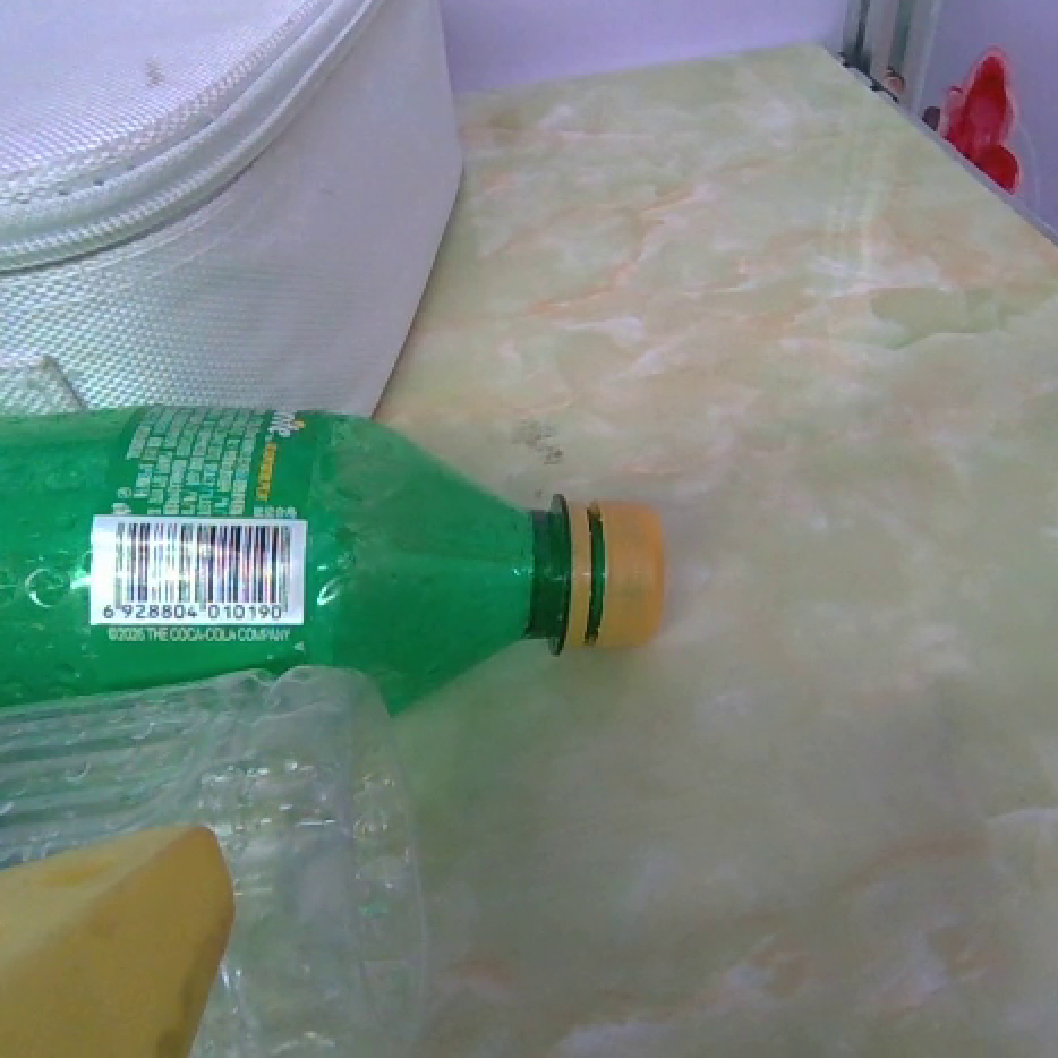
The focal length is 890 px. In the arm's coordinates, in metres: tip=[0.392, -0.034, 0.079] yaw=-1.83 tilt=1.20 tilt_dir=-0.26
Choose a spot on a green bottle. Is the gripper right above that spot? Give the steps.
Green bottle: at (259, 560)
Going straight down, the gripper lands at: (673, 1031)
Error right in the image ≈ -0.062 m
Error up in the image ≈ 0.053 m
Image right, in the arm's axes = (cos(yaw), sin(yaw)) = (cos(-1.83), sin(-1.83)) = (-0.256, -0.967)
Image up, in the arm's axes = (-sin(yaw), cos(yaw)) = (0.967, -0.256)
Move = error right × image right + error up × image up = -0.062 × (-0.256, -0.967) + 0.053 × (0.967, -0.256) = (0.067, 0.046) m
Goal = tip + move = (0.392, -0.034) + (0.067, 0.046) = (0.459, 0.012) m
Distance to move = √(0.067² + 0.046²) = 0.081 m
Lined up (within 0.02 m)? 0.081 ≥ 0.02, so no
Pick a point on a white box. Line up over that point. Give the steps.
White box: at (146, 175)
Going straight down, the gripper lands at: (673, 1031)
Error right in the image ≈ -0.086 m
Error up in the image ≈ 0.109 m
Image right, in the arm's axes = (cos(yaw), sin(yaw)) = (cos(-1.83), sin(-1.83)) = (-0.256, -0.967)
Image up, in the arm's axes = (-sin(yaw), cos(yaw)) = (0.967, -0.256)
Move = error right × image right + error up × image up = -0.086 × (-0.256, -0.967) + 0.109 × (0.967, -0.256) = (0.127, 0.055) m
Goal = tip + move = (0.392, -0.034) + (0.127, 0.055) = (0.519, 0.021) m
Distance to move = √(0.127² + 0.055²) = 0.138 m
Lined up to begin with (within 0.02 m)? 0.138 ≥ 0.02, so no
